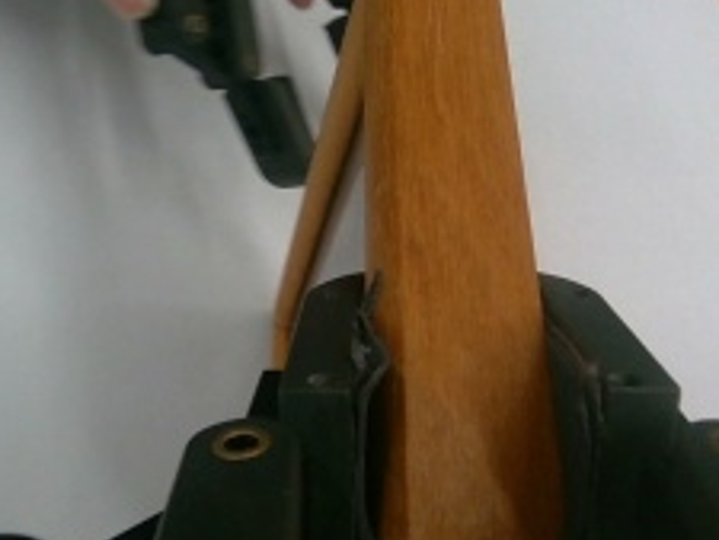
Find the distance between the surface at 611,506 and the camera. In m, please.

0.075m, roughly.

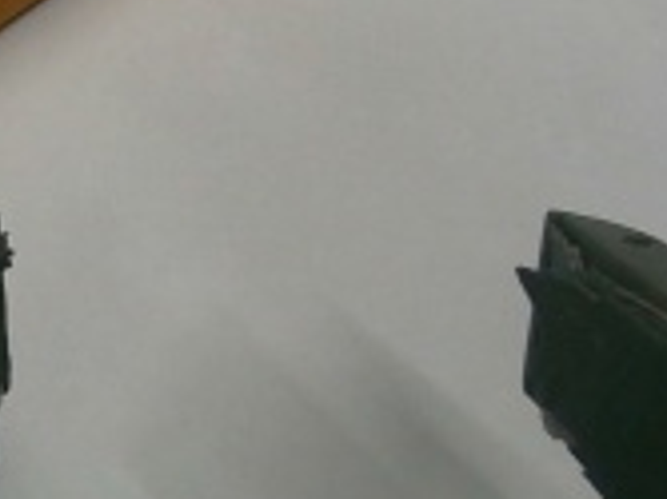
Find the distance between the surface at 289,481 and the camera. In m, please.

0.126m, roughly.

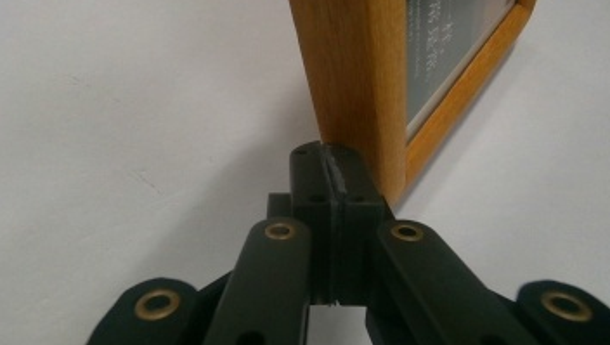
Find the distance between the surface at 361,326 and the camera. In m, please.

0.107m, roughly.

